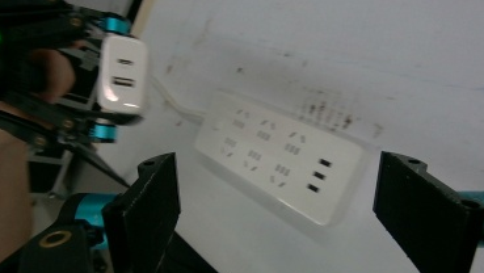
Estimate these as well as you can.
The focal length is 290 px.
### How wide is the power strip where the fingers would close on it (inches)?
3.3

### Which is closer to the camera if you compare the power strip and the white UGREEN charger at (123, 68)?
white UGREEN charger

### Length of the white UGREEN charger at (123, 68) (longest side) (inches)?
1.9

